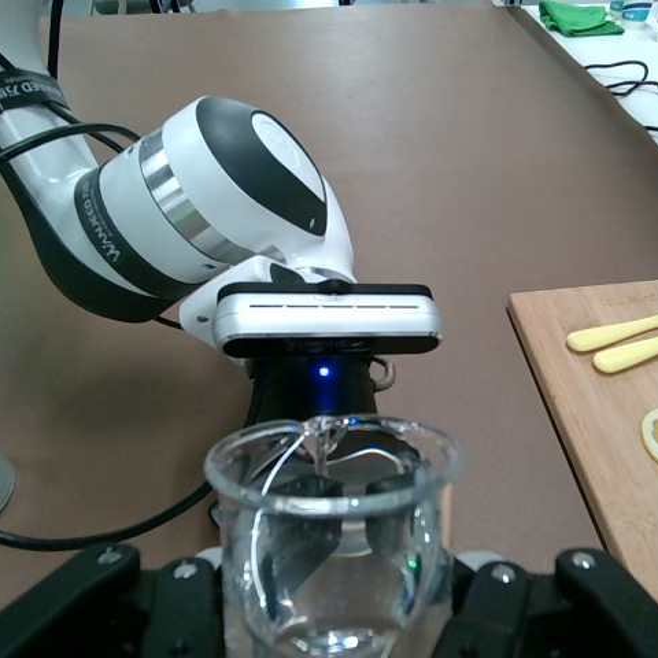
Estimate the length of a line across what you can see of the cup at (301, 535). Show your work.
Actual span ≈ 4.7 cm
Opposite edges: (222, 535), (442, 535)
Span in pixels = 442 - 222 = 220 px
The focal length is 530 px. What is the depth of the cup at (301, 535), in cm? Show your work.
Depth = focal length × actual span / span in pixels = 530 × 4.7 / 220 = 11.3 cm
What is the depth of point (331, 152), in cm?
74.5
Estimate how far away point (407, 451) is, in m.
0.135
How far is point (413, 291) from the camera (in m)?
0.255
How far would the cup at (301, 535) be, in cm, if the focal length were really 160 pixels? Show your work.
Depth = focal length × actual span / span in pixels = 160 × 4.7 / 220 = 3.4 cm
